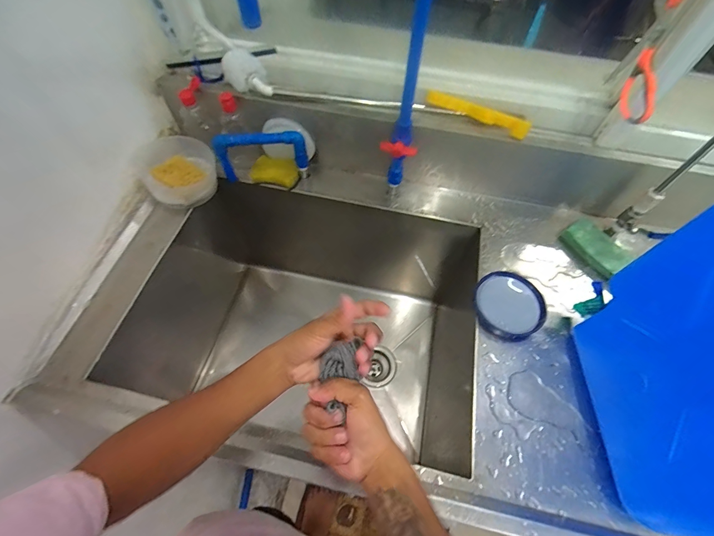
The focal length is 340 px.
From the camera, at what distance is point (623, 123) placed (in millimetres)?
621

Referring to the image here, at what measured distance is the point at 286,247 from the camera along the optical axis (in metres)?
1.110

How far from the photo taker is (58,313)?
54.9 centimetres

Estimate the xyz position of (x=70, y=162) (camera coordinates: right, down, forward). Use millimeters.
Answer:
(-495, -182, 583)

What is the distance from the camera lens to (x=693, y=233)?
37.9cm

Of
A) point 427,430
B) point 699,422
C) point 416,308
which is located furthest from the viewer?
point 416,308

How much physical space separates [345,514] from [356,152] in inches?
46.57

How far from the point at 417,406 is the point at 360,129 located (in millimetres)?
698

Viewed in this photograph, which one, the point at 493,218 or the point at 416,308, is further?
the point at 416,308

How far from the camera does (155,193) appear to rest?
677mm

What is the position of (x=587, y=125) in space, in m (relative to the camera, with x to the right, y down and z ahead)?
(0.458, -0.283, 0.671)

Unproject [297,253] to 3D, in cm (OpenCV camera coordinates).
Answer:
(-20.4, -4.8, 115.4)

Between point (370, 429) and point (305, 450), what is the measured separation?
0.190m

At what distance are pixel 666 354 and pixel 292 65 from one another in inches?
30.42

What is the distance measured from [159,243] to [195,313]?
311 millimetres

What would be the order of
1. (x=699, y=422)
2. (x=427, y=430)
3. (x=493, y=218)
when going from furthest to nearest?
(x=427, y=430) > (x=493, y=218) > (x=699, y=422)

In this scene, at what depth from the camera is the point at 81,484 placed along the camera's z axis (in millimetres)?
308

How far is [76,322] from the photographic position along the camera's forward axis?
1.835 ft

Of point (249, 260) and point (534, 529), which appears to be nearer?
point (534, 529)

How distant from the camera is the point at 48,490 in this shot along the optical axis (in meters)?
0.293

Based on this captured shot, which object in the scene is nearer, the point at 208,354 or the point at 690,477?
the point at 690,477

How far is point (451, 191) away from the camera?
74.4cm

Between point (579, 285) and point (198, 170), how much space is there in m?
0.796
